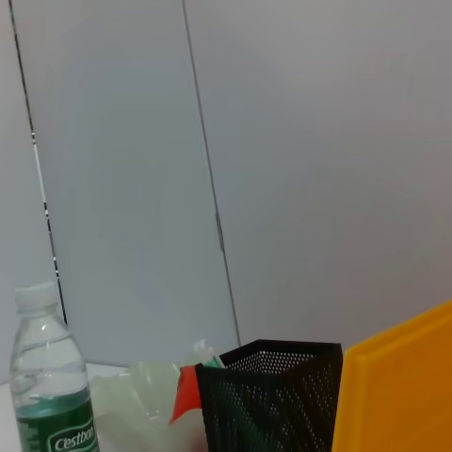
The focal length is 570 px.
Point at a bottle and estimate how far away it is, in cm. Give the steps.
Pixel: (49, 379)
Edges: (11, 377), (85, 365)
Apparent span = √((85 - 11)² + (377 - 365)²) = 75 px
Real span ≈ 5.6 cm
Depth = focal length × real span / apparent span = 570 × 5.6 / 75 = 42.6 cm
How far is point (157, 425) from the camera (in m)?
0.585
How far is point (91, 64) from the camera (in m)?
0.845
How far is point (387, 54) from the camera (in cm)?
51.8
